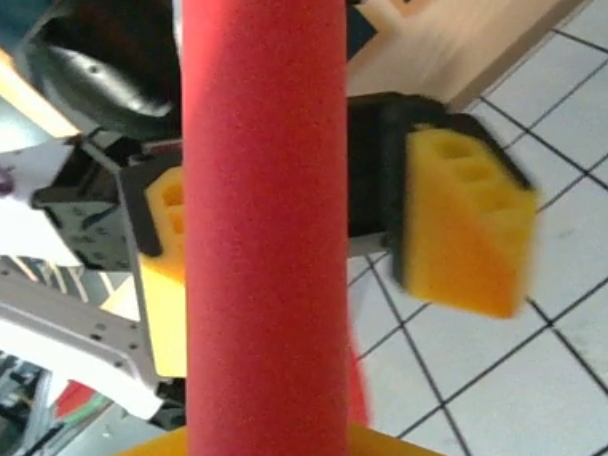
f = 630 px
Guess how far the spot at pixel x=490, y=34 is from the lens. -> 29.9 inches
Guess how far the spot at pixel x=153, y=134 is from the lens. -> 10.9 inches
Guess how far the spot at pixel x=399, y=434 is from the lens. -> 19.9 inches
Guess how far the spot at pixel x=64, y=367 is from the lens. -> 18.5 inches
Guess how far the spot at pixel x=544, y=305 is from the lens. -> 19.2 inches
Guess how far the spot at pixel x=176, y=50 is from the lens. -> 10.3 inches
